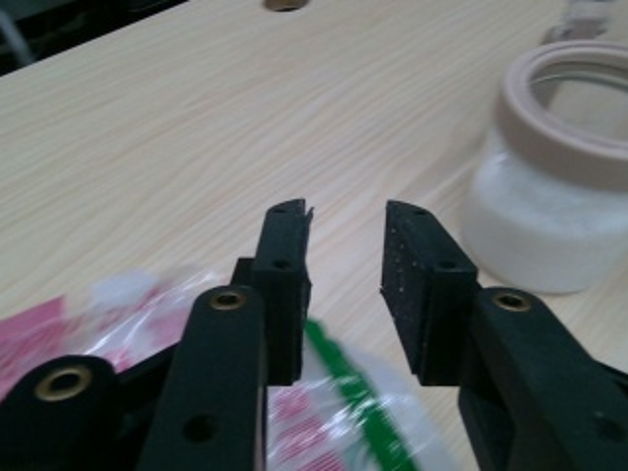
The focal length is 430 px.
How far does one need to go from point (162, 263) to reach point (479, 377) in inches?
8.08

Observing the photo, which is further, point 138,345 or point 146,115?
point 146,115

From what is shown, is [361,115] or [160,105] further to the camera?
[160,105]

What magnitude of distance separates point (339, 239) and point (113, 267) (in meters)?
0.13

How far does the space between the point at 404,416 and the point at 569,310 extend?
0.386 ft

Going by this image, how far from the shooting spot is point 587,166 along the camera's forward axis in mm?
150

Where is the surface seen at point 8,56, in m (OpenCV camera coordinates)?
(-1.124, -0.660, 1.570)

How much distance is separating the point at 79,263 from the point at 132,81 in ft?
0.63

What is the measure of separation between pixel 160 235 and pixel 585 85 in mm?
236

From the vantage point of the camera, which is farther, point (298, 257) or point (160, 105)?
point (160, 105)

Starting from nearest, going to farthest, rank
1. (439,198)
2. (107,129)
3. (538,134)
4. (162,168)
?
(538,134)
(439,198)
(162,168)
(107,129)

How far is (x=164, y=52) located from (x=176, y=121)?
111 millimetres

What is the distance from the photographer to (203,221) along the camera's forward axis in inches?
10.31

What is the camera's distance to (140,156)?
0.996 ft

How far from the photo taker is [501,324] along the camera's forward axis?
0.07m

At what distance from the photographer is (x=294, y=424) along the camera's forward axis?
0.482 ft

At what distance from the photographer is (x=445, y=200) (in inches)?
10.18

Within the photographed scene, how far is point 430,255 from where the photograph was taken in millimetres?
83

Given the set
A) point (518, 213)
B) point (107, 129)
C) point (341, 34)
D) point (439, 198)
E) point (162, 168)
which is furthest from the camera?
point (341, 34)

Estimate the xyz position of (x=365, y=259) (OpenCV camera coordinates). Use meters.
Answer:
(0.028, 0.013, 0.236)

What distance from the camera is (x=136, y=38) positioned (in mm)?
417

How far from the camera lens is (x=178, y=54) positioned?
391 millimetres

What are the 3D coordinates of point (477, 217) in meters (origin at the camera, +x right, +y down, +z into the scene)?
(0.082, -0.009, 0.213)
